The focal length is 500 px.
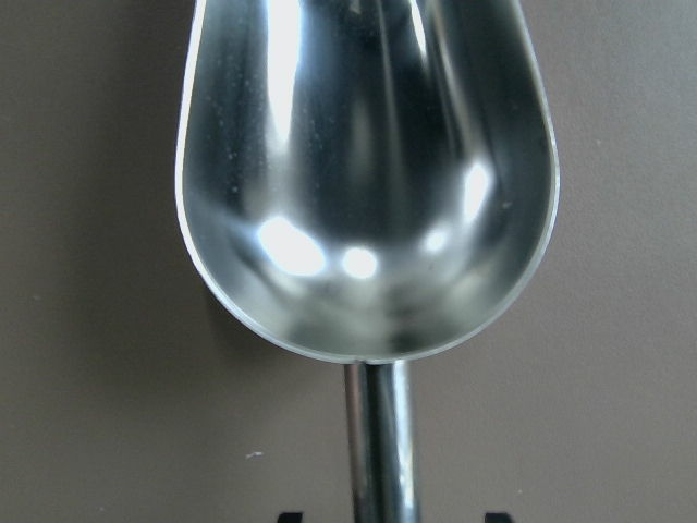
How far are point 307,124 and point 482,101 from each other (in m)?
0.050

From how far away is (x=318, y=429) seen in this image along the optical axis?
0.590 ft

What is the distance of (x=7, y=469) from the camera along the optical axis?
0.178 metres

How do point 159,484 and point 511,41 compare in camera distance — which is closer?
point 511,41

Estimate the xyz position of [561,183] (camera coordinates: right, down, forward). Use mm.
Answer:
(72, -26, 172)

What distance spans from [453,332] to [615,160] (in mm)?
94

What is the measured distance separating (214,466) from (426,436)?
3.03 inches

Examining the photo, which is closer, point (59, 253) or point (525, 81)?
point (525, 81)

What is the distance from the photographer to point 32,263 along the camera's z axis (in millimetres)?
170

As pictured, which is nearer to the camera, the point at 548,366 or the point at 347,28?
the point at 347,28

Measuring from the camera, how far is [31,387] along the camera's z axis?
17.5 centimetres

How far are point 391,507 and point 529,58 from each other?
0.411 feet

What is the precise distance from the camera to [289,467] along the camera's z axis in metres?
0.181

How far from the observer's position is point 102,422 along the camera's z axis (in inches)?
6.99

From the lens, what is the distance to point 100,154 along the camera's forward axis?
167mm

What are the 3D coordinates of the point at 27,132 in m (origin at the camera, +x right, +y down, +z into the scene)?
(-0.106, -0.042, 0.165)

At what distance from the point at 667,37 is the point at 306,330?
0.505ft

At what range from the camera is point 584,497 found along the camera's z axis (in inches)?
7.32

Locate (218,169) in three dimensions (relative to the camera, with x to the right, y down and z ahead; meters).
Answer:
(-0.034, -0.023, 0.131)

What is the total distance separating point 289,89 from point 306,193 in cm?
2.9

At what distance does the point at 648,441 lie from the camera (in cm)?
18.4
